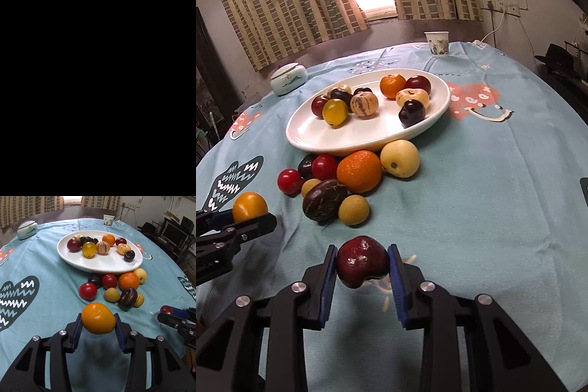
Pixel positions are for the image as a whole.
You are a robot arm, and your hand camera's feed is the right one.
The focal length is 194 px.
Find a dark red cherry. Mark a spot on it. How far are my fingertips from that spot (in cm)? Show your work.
Where the fingertips would meet: at (365, 254), depth ≈ 12.9 cm
Dark red cherry: at (362, 262), depth ≈ 10.4 cm
Ahead = object depth - fingertip depth = 10.4 - 12.9 = -2.5 cm
Right of the fingertips ≈ -0.2 cm
Down from the fingertips ≈ -0.3 cm
Distance = √(ahead² + right² + down²) = √((-2.5)² + (-0.2)² + (-0.3)²) = 2.5 cm
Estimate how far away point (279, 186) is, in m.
0.212
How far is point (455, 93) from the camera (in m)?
0.265
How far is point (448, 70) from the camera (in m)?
0.333
